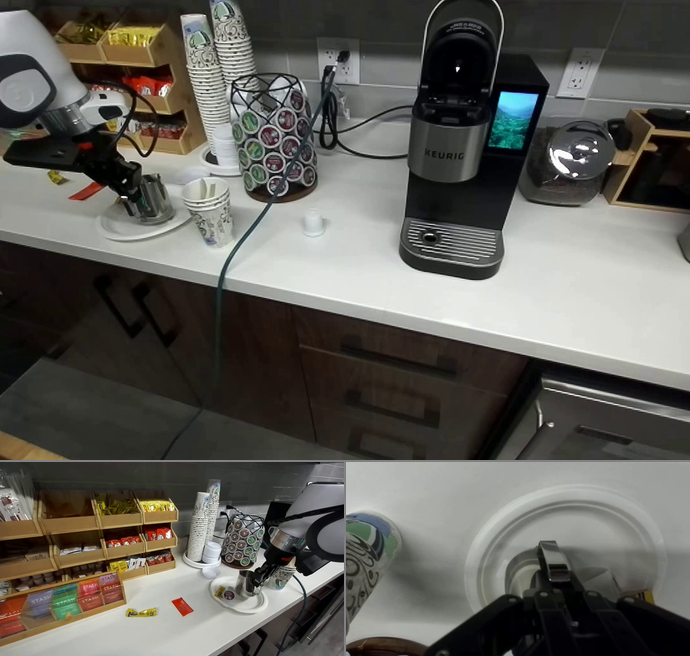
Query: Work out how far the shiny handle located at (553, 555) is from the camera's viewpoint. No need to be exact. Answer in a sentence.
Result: The shiny handle located at (553, 555) has a depth from the camera of 7 inches.
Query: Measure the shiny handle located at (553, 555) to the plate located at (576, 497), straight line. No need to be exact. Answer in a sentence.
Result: Taking depth into account, the shiny handle located at (553, 555) and the plate located at (576, 497) are 3 inches apart.
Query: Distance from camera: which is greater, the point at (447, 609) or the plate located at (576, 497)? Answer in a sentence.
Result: Of the point at (447, 609) and the plate located at (576, 497), the more remote from the camera is the point at (447, 609).
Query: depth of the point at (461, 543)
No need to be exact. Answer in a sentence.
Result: Along the camera's viewing axis, the point at (461, 543) is 10 inches out.
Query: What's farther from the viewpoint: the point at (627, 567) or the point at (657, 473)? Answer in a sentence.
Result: As for the point at (627, 567) and the point at (657, 473), the farther away is the point at (627, 567).
